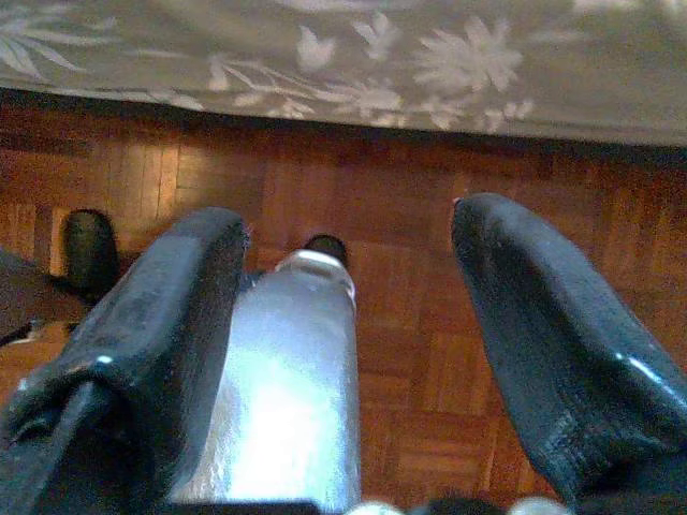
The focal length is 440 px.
Straight-line distance, the point at (x=362, y=20) to the point at (x=565, y=173)?
A) 50 centimeters
B) 30 centimeters
C) 18 centimeters

A

Straight-line distance, the point at (x=495, y=274) to the point at (x=216, y=153)?
A) 354 centimeters
B) 199 centimeters
C) 63 centimeters
D) 112 centimeters

C

Straight-line distance, the point at (x=178, y=251) to the point at (x=166, y=196)?
A) 65 centimeters
B) 37 centimeters
C) 21 centimeters

A

What's the range from the camera to the point at (x=362, y=20)?
A) 15 centimeters
B) 30 centimeters

B

How far is the point at (x=513, y=392) from me, looking through this camera?
A) 13 centimeters
B) 4 centimeters
C) 2 centimeters
D) 7 centimeters

D

